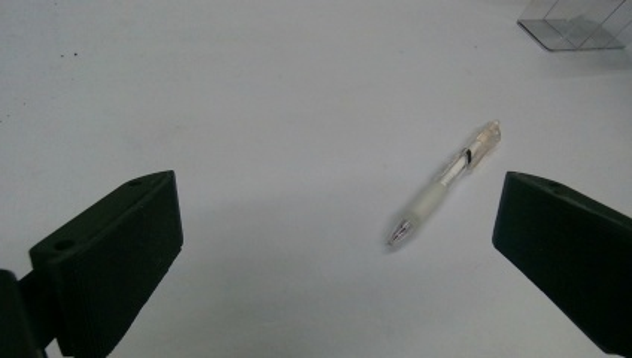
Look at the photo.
> From where the camera stands, is the surface at (270, 158) or the surface at (383, 69) closer?
the surface at (270, 158)
> How far into the scene is the surface at (269, 263), counting from the camera?
0.164 m
> does the surface at (359, 252) sit further than 0.1 m away from the lens
yes
> Camera-to-surface at (109, 230) range?
0.061 m
> More than 0.1 m between the camera and the surface at (556, 175)?
yes
> how far away is the surface at (222, 152) from the camera in this shot
0.197 m
> Kindly provide the distance between the surface at (222, 152) and the surface at (556, 175).
0.242 m
